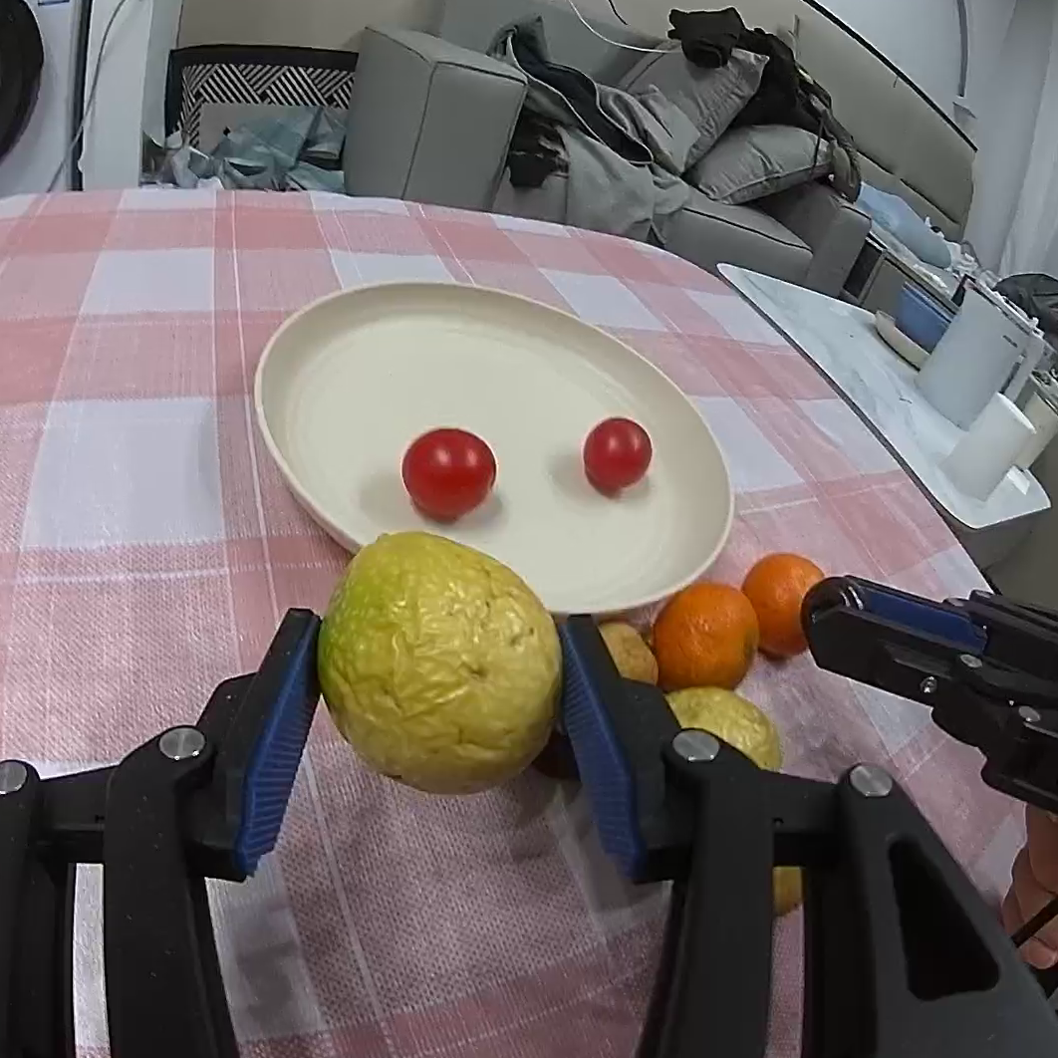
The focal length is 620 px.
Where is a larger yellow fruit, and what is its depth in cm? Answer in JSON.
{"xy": [435, 645], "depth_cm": 9.9}
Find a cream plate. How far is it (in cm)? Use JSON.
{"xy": [358, 371], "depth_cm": 26.6}
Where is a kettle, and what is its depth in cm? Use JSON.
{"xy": [955, 371], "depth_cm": 72.2}
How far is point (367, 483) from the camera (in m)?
0.221
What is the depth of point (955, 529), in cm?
51.9
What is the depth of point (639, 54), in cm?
140.3
